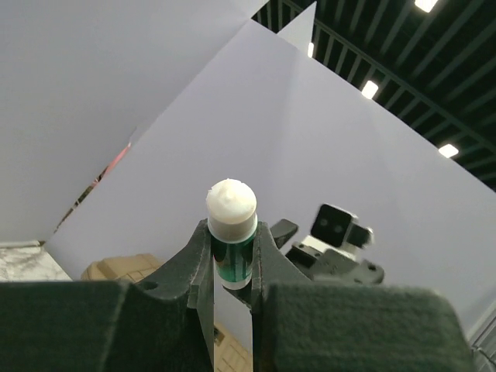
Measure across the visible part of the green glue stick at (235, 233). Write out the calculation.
Physical span ≈ 1.7 cm
Opposite edges: (211, 235), (255, 233)
Span in pixels = √((255 − 211)² + (235 − 233)²) = 44 px
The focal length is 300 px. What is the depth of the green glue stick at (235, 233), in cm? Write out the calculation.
Distance from the camera = focal length × physical span ÷ span in pixels = 300 × 1.7 ÷ 44 = 11.6 cm
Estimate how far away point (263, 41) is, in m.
0.92
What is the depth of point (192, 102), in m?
0.93
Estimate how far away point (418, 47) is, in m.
2.19
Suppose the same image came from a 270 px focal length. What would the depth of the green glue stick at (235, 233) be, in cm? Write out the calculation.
Distance from the camera = focal length × physical span ÷ span in pixels = 270 × 1.7 ÷ 44 = 10.4 cm
